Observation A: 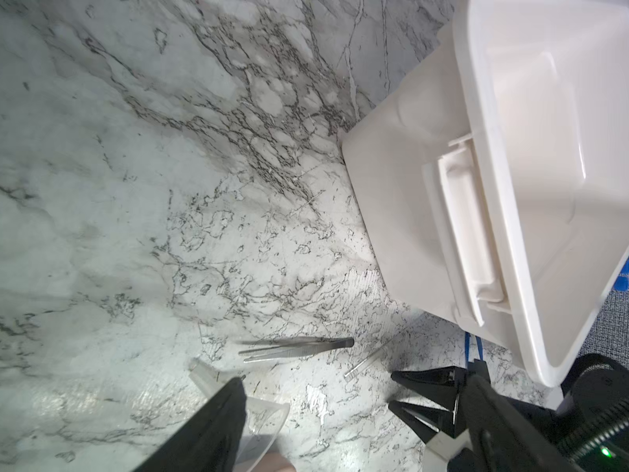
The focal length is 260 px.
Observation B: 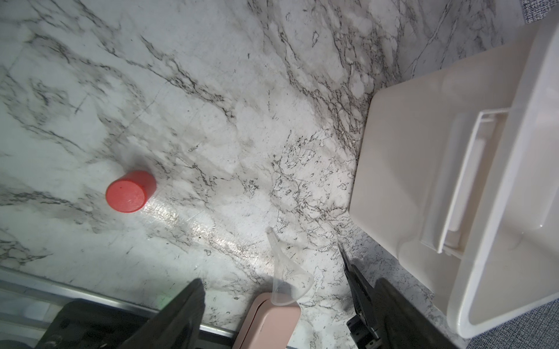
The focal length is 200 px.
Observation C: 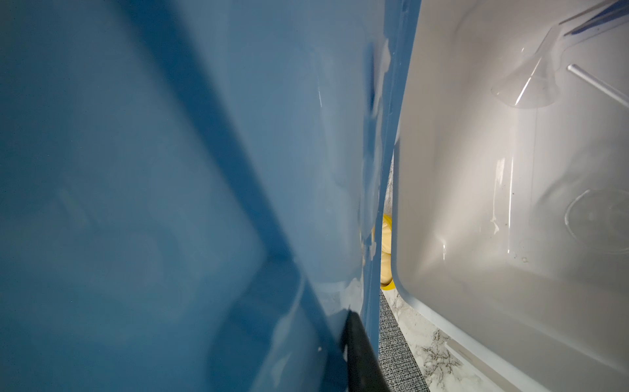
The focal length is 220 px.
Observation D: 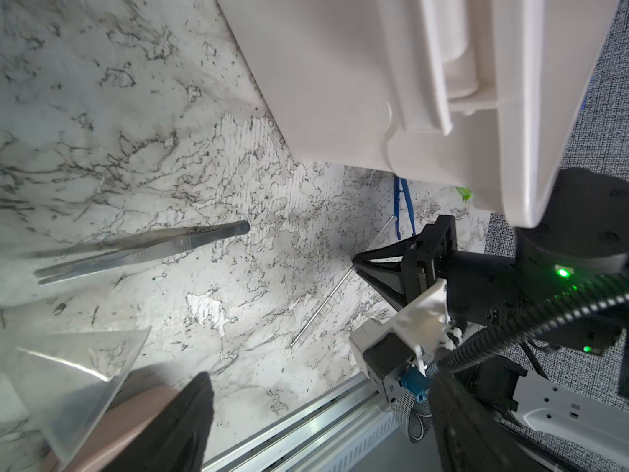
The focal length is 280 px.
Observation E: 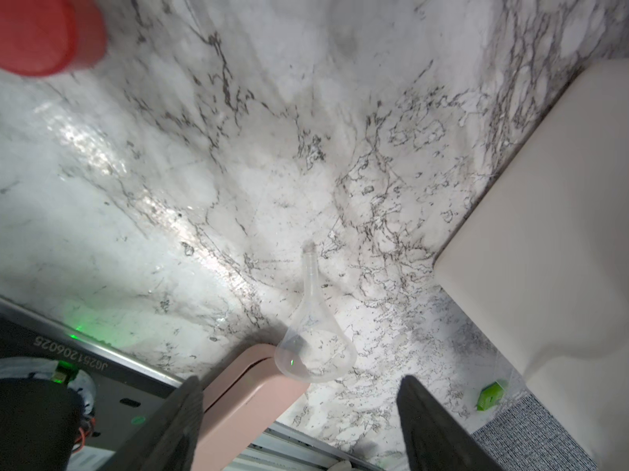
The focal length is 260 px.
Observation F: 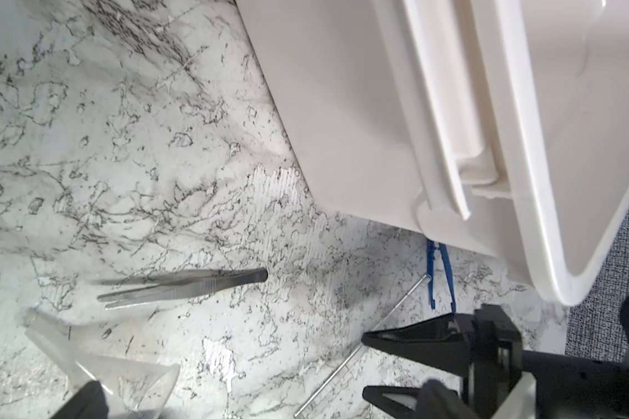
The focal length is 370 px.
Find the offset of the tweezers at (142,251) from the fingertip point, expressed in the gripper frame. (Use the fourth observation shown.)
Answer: left: 10.6 centimetres / up: 0.0 centimetres / forward: 8.5 centimetres
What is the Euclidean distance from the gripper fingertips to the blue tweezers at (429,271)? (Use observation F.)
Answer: 35.6 centimetres
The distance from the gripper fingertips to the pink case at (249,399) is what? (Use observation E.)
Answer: 12.1 centimetres
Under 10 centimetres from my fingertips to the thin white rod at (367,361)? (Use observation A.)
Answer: no
